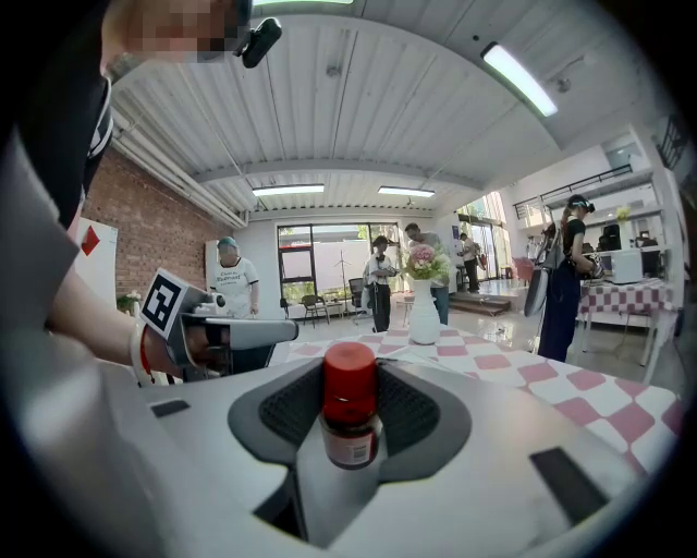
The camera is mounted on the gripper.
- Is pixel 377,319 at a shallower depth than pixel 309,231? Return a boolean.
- True
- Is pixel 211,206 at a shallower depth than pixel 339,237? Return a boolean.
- True
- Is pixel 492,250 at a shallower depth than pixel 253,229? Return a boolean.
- False
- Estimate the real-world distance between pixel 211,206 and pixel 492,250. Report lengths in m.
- 8.36 m.
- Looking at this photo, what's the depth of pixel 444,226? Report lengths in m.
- 4.82 m.
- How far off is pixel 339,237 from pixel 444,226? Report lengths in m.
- 3.47 m.
